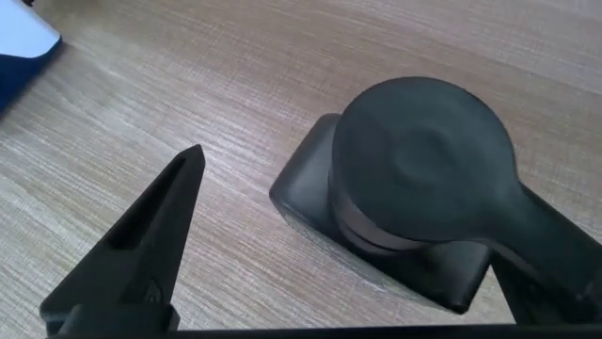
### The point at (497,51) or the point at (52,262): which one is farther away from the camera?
The point at (497,51).

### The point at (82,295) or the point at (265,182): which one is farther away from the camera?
The point at (265,182).

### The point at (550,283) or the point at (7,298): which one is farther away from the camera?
The point at (7,298).

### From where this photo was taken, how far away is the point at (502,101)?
~197 mm.

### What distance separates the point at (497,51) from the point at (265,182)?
~183 mm.

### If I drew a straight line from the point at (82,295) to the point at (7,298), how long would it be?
~179 mm.

